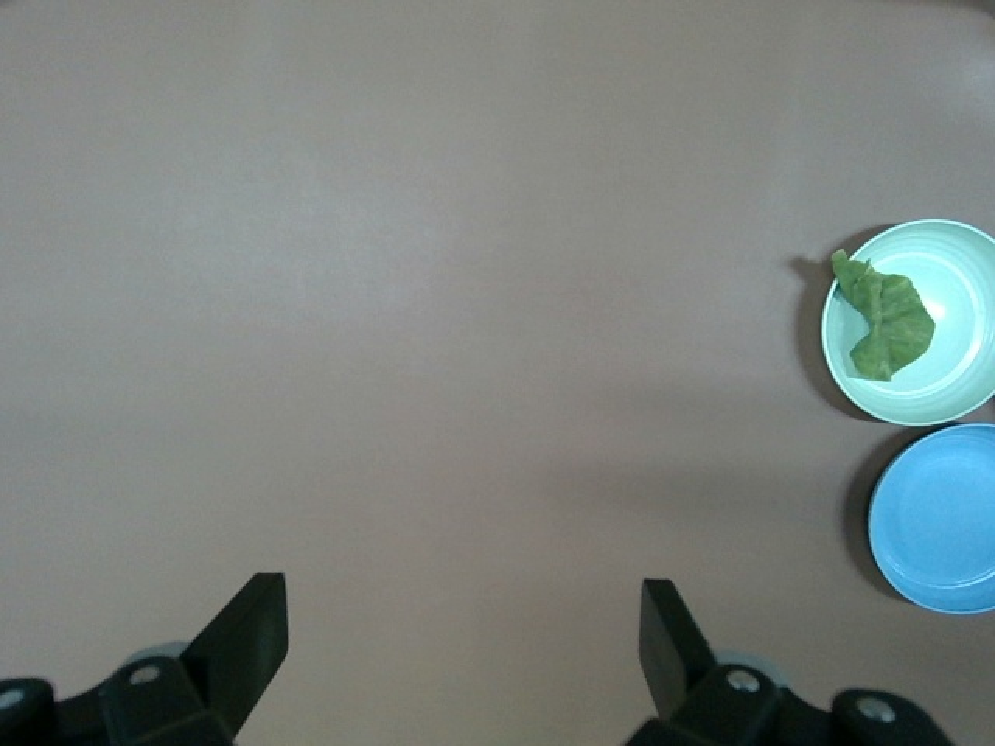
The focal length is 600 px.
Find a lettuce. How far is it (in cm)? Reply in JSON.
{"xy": [886, 299], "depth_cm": 57.7}
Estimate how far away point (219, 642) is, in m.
0.117
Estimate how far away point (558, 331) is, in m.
0.602
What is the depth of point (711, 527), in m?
0.624
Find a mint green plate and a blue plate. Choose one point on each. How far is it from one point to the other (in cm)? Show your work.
Mint green plate: pixel (944, 255), depth ≈ 58.0 cm
Blue plate: pixel (930, 519), depth ≈ 61.5 cm
Difference across the image ≈ 26.5 cm
Depth difference = 61.5 - 58.0 = 3.5 cm
Distance = √(difference across the image² + depth difference²) = √(26.5² + 3.5²) = 26.7 cm
